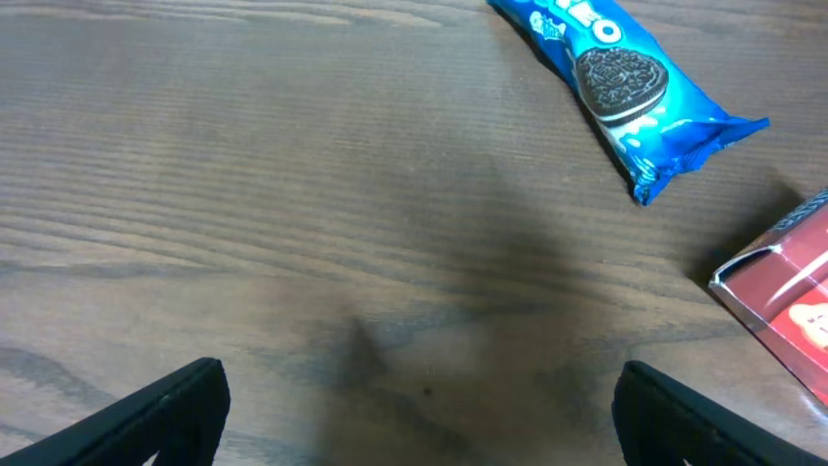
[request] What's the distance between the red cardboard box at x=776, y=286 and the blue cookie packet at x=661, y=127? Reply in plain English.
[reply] Between the red cardboard box at x=776, y=286 and the blue cookie packet at x=661, y=127, the distance is 77 millimetres.
